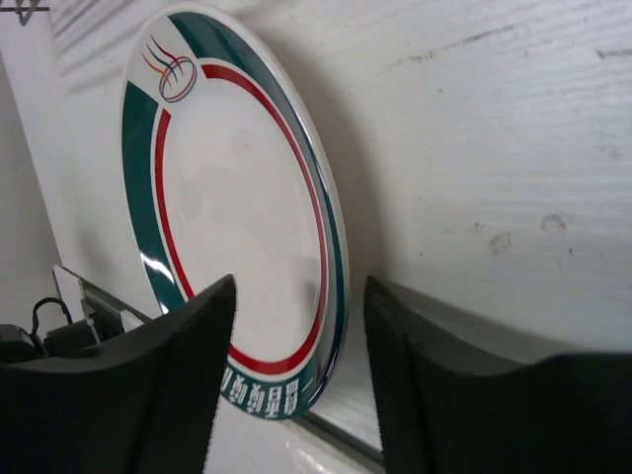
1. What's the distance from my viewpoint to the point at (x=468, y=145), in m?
0.107
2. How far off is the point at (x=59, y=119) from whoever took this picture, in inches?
16.8
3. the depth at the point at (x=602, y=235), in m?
0.090
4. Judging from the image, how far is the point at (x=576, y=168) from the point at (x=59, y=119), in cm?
49.8
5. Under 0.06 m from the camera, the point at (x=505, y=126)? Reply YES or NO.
NO
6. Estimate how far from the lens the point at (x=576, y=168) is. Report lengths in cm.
9.0
